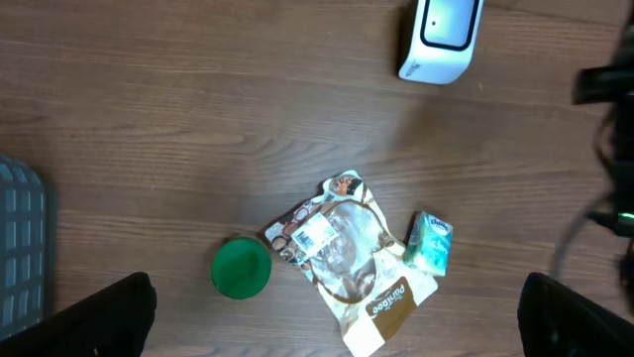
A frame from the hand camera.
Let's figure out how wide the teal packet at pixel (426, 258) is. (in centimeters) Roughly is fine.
5
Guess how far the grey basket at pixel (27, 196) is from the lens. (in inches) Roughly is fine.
14
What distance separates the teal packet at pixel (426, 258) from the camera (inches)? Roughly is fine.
17
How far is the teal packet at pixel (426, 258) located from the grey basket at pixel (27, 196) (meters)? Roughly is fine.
0.47
